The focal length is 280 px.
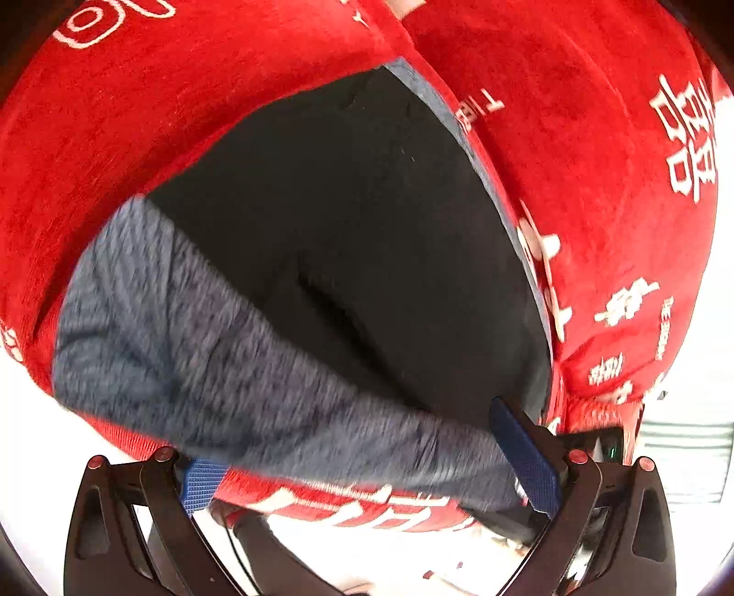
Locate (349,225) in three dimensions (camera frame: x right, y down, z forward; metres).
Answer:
(-0.010, -0.047, 0.151)

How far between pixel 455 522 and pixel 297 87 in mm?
565

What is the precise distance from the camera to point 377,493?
20.7 centimetres

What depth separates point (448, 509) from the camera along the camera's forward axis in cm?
28.3

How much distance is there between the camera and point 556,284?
51.4 centimetres

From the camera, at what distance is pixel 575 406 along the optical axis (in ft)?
2.808

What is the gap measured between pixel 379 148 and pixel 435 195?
0.063 meters

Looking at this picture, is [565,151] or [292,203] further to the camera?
[565,151]

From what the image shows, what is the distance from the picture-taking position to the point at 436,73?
303 millimetres

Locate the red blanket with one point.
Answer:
(597,161)

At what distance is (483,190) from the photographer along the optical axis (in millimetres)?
292

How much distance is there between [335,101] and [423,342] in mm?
180

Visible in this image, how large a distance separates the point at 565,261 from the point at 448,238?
1.397 ft

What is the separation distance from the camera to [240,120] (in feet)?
0.432

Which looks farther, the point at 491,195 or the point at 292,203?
the point at 491,195

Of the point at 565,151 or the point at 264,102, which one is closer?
the point at 264,102

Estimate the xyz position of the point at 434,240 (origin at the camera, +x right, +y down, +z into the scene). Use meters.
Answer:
(0.050, -0.052, 0.203)

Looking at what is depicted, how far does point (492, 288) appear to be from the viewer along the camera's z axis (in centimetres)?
25.5

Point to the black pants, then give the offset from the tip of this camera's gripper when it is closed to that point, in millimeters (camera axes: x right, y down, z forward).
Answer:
[367, 239], offset (1, -76, 28)
